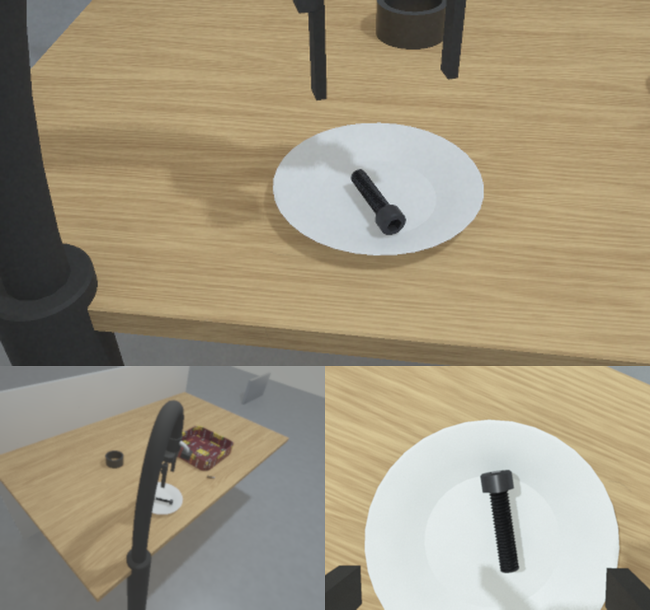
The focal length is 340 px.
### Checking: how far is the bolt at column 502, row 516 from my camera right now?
25.8 centimeters

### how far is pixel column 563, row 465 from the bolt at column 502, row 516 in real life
6.2 centimeters

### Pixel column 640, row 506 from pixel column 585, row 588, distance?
8.2 centimeters

